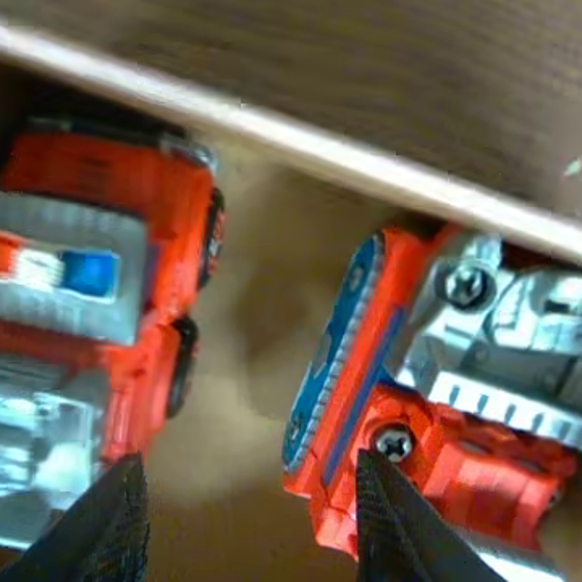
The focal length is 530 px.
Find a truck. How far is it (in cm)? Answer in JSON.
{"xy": [86, 277], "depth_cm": 11.0}
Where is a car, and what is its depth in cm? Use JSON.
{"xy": [450, 388], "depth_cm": 11.8}
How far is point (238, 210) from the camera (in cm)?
17.1
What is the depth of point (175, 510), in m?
0.197
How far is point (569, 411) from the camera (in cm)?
11.8
